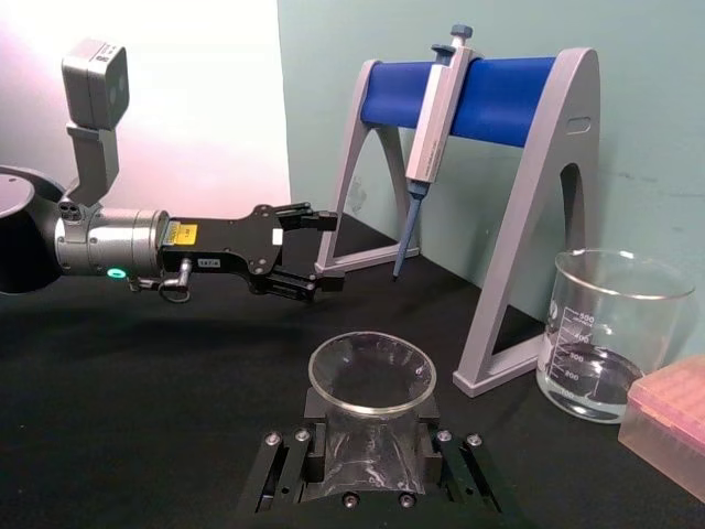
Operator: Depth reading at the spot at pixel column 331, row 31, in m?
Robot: 0.773 m
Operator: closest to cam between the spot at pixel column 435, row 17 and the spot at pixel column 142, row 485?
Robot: the spot at pixel column 142, row 485
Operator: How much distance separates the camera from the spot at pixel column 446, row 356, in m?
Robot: 0.428 m
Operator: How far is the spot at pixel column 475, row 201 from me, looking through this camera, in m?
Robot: 0.549 m
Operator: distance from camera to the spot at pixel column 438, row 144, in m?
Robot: 0.395 m
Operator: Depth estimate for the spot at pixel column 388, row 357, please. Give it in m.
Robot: 0.175 m
